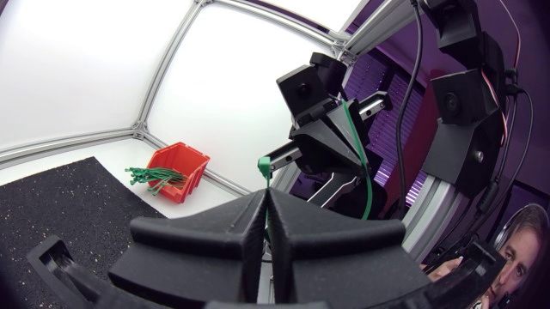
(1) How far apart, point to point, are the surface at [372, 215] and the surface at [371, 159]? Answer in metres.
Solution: Close to 0.692 metres.
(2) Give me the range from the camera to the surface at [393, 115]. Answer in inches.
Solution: Close to 91.4 inches.
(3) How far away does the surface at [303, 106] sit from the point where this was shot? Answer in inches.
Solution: 8.2 inches from the camera.
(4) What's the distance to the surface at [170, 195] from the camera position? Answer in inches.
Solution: Maybe 21.1 inches.
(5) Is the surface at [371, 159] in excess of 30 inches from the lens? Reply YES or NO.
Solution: YES
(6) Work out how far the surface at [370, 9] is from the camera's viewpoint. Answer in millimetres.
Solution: The surface at [370, 9] sits about 1502 millimetres away.
